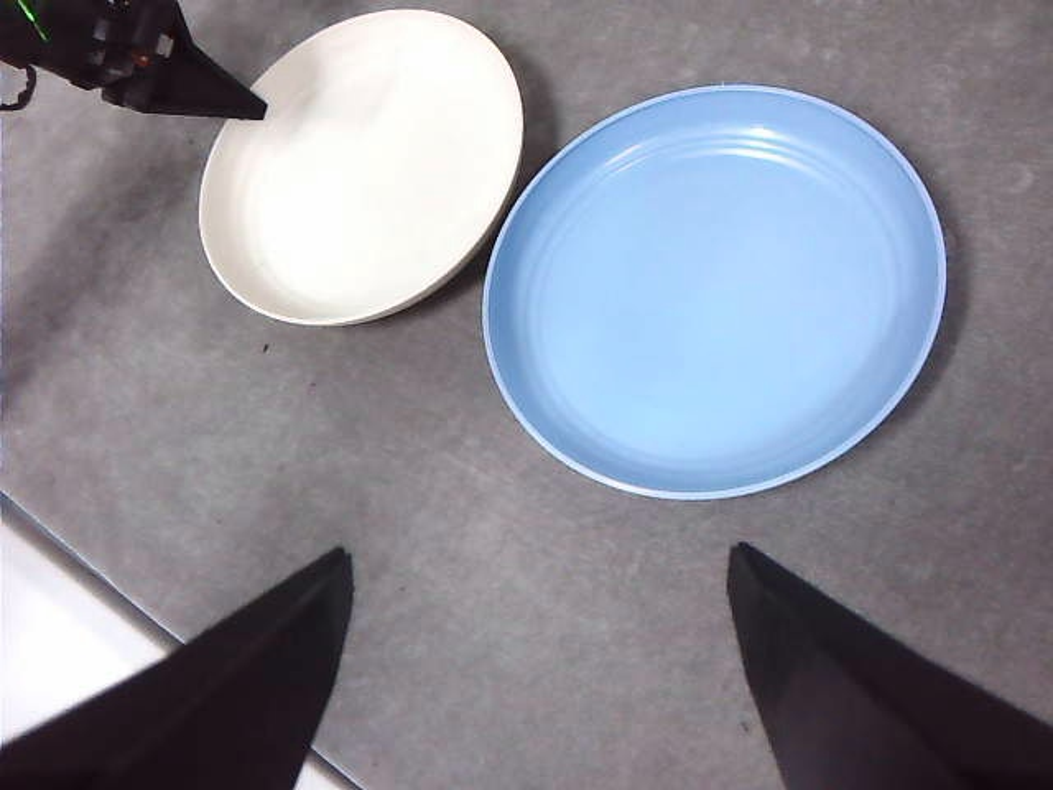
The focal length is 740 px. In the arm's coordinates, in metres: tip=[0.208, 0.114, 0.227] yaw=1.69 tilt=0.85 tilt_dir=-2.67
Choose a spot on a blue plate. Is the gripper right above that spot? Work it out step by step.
Blue plate: at (716, 288)
Where the gripper would land: (720, 659)
Gap right in the picture ≈ 0.013 m
Gap up in the picture ≈ 0.161 m
Picture right, in the arm's axes = (cos(yaw), sin(yaw)) = (cos(1.69), sin(1.69)) = (-0.119, 0.993)
Picture up, in the arm's axes = (-sin(yaw), cos(yaw)) = (-0.993, -0.119)
Move = gap right × picture right + gap up × picture up = 0.013 × (-0.119, 0.993) + 0.161 × (-0.993, -0.119) = (-0.161, -0.006) m
Target = tip + move = (0.208, 0.114) + (-0.161, -0.006) = (0.047, 0.108) m
Length of the move = √((-0.161)² + (-0.006)²) = 0.161 m
Lined up (within 0.02 m)? 0.161 ≥ 0.02, so no
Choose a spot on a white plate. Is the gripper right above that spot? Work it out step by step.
White plate: at (354, 165)
Where the gripper would land: (720, 659)
Gap right in the picture ≈ -0.186 m
Gap up in the picture ≈ 0.275 m
Picture right, in the arm's axes = (cos(yaw), sin(yaw)) = (cos(1.69), sin(1.69)) = (-0.119, 0.993)
Picture up, in the arm's axes = (-sin(yaw), cos(yaw)) = (-0.993, -0.119)
Move = gap right × picture right + gap up × picture up = -0.186 × (-0.119, 0.993) + 0.275 × (-0.993, -0.119) = (-0.251, -0.217) m
Target = tip + move = (0.208, 0.114) + (-0.251, -0.217) = (-0.043, -0.103) m
Length of the move = √((-0.251)² + (-0.217)²) = 0.332 m
Lined up (within 0.02 m)? 0.332 ≥ 0.02, so no
